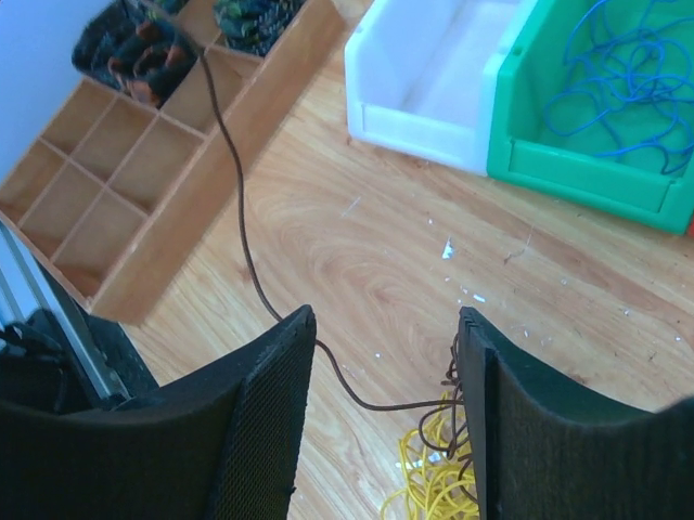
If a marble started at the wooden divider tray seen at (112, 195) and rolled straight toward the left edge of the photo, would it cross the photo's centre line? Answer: No
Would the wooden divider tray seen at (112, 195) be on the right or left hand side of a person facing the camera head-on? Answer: Right
